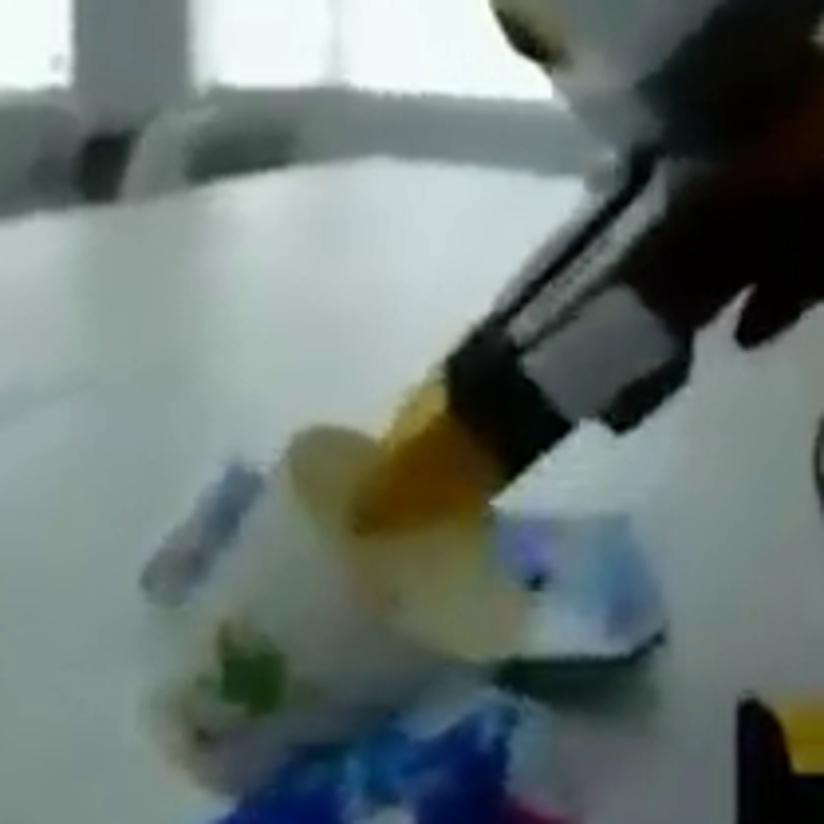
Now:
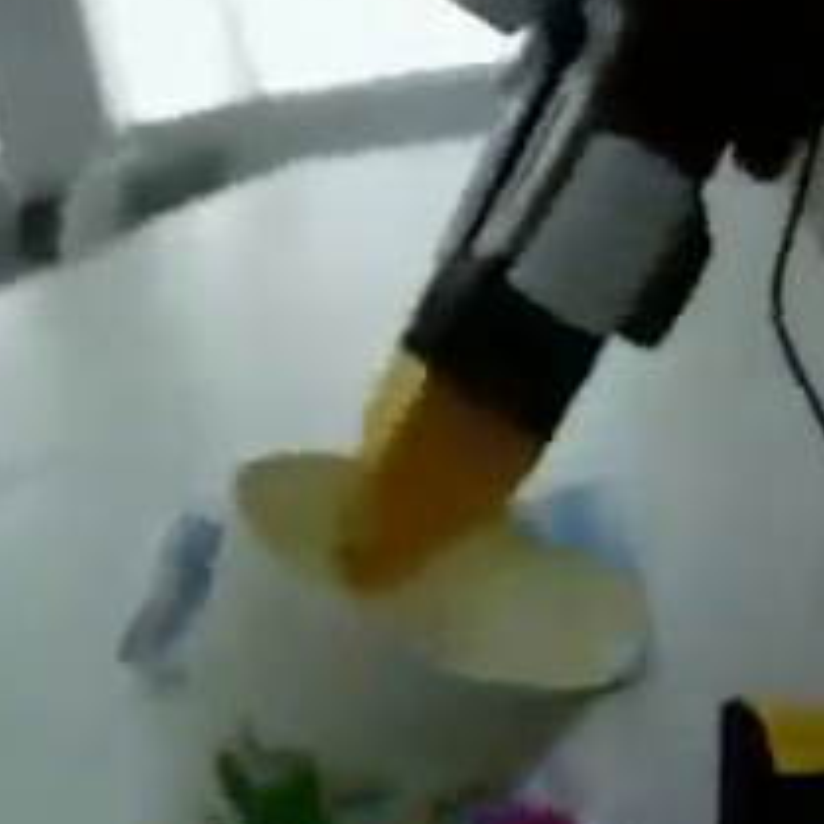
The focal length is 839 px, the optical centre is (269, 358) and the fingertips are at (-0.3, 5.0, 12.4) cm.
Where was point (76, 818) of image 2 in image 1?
[75, 736]
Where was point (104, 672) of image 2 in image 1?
[122, 598]
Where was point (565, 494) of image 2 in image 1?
[538, 522]
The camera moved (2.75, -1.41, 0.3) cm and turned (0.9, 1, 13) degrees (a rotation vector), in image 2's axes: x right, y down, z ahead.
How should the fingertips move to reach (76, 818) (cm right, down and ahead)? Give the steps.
In image 1: (75, 736)
Lens distortion: too large to triangulate
Depth ~ 26.8 cm
Right of the camera ~ -7.0 cm
Down from the camera ~ 16.8 cm
From the fingertips = (right, down, depth) - fingertips = (-7.0, 16.8, 26.8) - (-0.3, 5.0, 12.4) = (-6.7, 11.8, 14.4) cm
Between the fingers? no
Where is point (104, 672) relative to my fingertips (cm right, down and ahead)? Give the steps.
In image 1: (122, 598)
Lens distortion: too large to triangulate
Depth ~ 35.3 cm
Right of the camera ~ -7.4 cm
Down from the camera ~ 14.1 cm
From the fingertips = (right, down, depth) - fingertips = (-7.4, 14.1, 35.3) - (-0.3, 5.0, 12.4) = (-7.1, 9.1, 22.9) cm
Between the fingers? no
